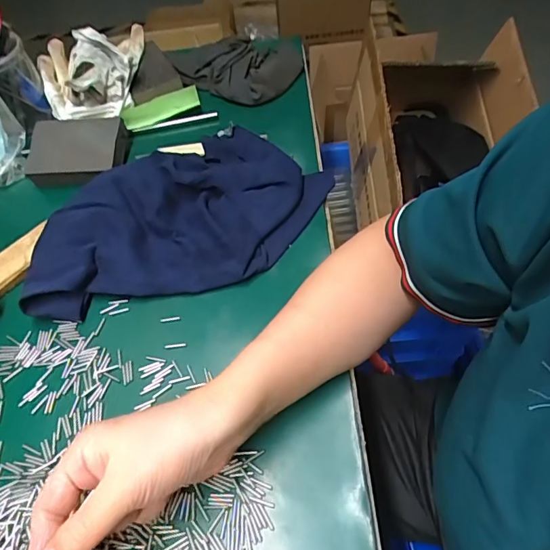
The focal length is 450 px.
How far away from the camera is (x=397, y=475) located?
0.475 m

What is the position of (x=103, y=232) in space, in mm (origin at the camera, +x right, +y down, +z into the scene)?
(-159, -39, 422)

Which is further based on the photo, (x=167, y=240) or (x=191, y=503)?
(x=167, y=240)

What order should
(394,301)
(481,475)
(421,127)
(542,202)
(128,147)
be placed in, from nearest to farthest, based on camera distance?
(542,202), (481,475), (394,301), (128,147), (421,127)

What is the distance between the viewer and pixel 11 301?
1.360 ft

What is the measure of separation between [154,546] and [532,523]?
22.6 centimetres

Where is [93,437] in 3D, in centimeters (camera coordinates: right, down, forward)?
(-10.3, 9.3, 25.8)

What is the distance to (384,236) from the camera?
35.2 centimetres

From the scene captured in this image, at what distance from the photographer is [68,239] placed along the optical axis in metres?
0.417

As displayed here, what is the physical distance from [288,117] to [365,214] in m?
0.226

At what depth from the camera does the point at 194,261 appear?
42.1cm

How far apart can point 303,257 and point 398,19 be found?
75.77 inches

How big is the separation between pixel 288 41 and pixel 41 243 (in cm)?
43.7

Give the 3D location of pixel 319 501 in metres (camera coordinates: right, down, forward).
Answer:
(0.030, 0.153, 0.308)

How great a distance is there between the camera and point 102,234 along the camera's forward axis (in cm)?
42.1

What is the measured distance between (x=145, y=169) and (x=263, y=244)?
0.148 metres

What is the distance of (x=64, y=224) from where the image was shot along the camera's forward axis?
0.424 meters

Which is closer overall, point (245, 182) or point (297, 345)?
point (297, 345)

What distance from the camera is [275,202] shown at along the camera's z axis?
44.2 cm

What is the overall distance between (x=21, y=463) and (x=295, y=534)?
20.9 cm

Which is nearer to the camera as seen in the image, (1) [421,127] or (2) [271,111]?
(2) [271,111]

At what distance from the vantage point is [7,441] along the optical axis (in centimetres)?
34.9

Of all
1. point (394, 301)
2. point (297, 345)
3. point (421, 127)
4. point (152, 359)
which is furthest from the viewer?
point (421, 127)
